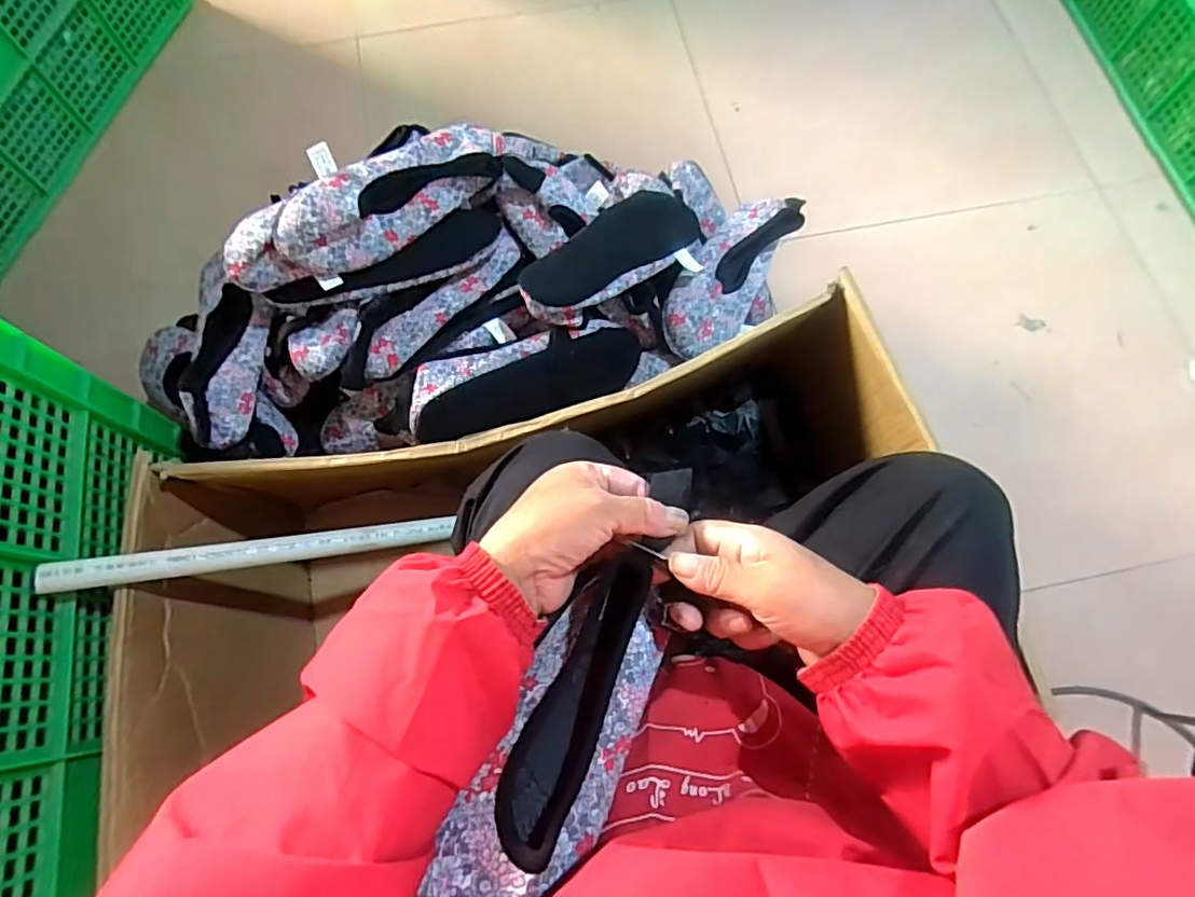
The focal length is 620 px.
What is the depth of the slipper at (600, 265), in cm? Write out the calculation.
Edges: (525, 297), (693, 210)
Actual size across the line of sight ~ 20.7 cm
Apparent size = sqrt((693 - 525)**2 + (297 - 210)**2) = 189 px
Depth = focal length * actual size / apparent size = 620 * 20.7 / 189 = 67.9 cm
